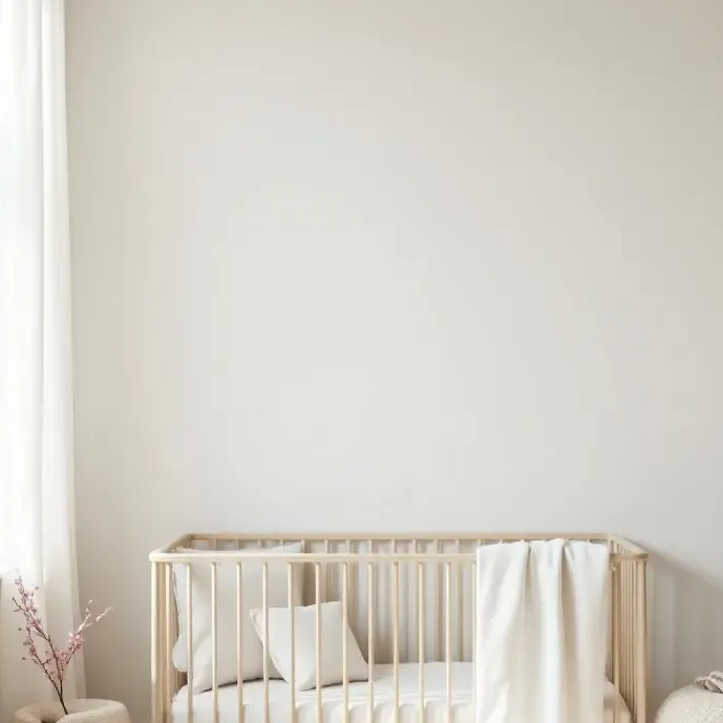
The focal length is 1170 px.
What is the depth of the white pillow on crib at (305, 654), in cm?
306.2
